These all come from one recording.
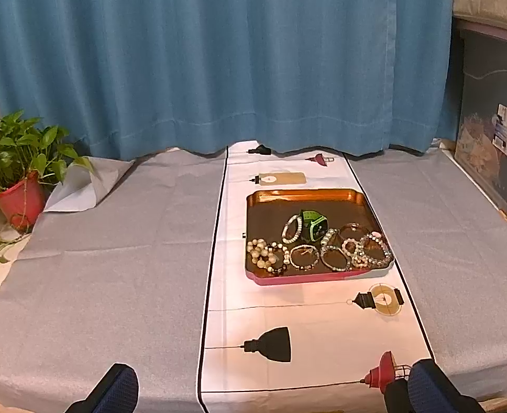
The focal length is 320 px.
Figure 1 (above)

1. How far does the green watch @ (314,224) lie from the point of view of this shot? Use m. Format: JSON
{"answer_m": 0.568}
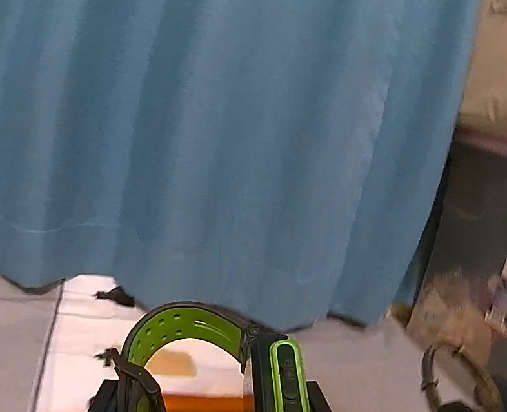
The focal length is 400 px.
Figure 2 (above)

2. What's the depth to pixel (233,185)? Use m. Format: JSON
{"answer_m": 0.573}
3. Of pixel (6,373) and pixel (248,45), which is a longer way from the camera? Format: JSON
{"answer": "pixel (248,45)"}
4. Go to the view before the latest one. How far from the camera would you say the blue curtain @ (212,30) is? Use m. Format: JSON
{"answer_m": 0.711}
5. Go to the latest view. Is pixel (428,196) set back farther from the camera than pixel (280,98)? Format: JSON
{"answer": true}
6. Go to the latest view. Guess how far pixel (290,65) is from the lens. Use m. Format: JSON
{"answer_m": 0.546}
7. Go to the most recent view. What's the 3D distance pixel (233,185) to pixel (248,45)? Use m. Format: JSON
{"answer_m": 0.203}
